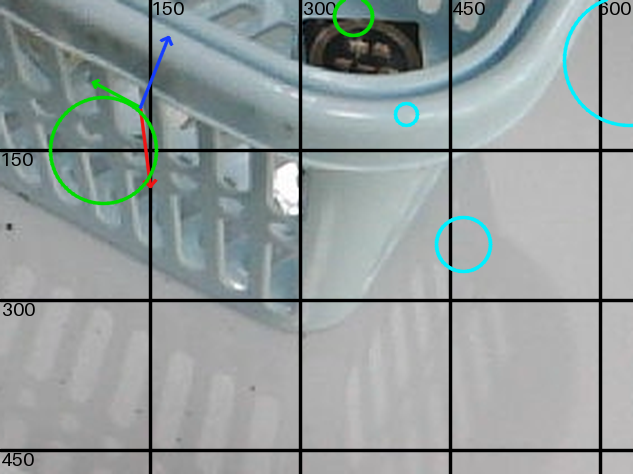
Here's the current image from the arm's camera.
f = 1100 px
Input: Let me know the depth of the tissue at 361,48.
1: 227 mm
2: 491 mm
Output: 2
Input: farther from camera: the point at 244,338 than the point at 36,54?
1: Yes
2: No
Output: 1
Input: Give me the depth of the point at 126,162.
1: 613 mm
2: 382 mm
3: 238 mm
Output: 2
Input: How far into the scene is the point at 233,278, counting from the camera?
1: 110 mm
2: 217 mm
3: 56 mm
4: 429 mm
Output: 4
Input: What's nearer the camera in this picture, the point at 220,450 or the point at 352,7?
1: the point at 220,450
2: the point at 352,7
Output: 1
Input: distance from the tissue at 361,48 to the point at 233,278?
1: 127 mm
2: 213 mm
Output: 1
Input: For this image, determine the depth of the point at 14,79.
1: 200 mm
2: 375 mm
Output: 2
